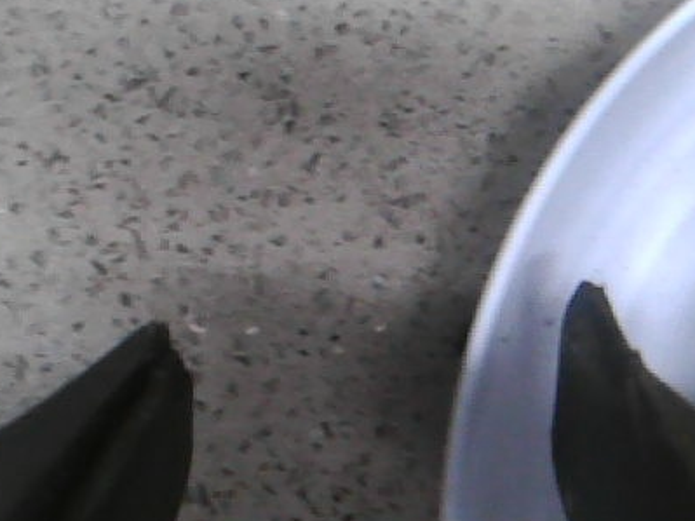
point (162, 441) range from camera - 10 centimetres
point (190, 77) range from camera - 16 centimetres
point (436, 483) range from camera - 16 centimetres
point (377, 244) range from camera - 16 centimetres
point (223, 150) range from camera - 16 centimetres
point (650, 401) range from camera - 9 centimetres
